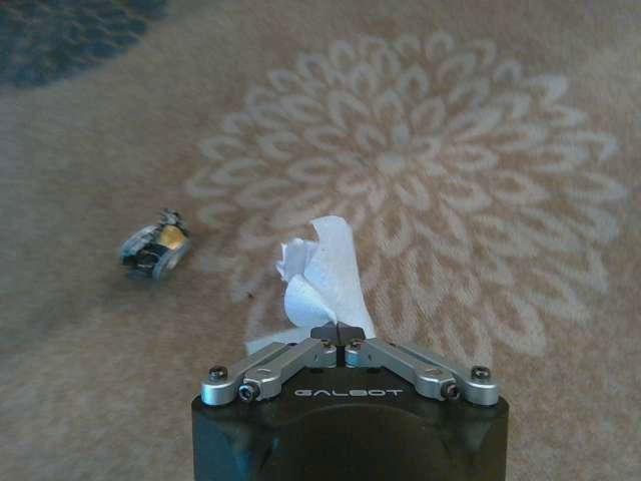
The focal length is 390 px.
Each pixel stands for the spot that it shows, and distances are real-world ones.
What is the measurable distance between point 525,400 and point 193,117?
468 mm

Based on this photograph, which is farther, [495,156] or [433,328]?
[495,156]

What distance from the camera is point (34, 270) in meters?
0.42

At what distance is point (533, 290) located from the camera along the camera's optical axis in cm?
34.2

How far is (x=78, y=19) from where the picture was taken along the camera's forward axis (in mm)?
639

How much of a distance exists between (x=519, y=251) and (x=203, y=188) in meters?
0.33

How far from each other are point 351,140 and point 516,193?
0.599 feet

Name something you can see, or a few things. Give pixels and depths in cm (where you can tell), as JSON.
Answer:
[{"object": "small dark scrap", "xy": [155, 250], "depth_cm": 35.2}, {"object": "crumpled white tissue", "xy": [326, 269]}]

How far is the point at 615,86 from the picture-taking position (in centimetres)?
43.5

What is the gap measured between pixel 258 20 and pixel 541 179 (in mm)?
446

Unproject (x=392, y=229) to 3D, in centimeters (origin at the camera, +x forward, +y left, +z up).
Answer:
(38.7, -7.5, 1.3)

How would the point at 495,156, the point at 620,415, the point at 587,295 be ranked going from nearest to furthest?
the point at 620,415 → the point at 587,295 → the point at 495,156

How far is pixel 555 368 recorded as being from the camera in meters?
0.31

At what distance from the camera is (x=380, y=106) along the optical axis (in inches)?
18.26

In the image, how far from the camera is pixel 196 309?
14.77 inches

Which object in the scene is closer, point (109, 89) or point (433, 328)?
point (433, 328)

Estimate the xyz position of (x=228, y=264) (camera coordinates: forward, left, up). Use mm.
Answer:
(393, 87, -21)

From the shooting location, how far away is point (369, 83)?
0.48 m
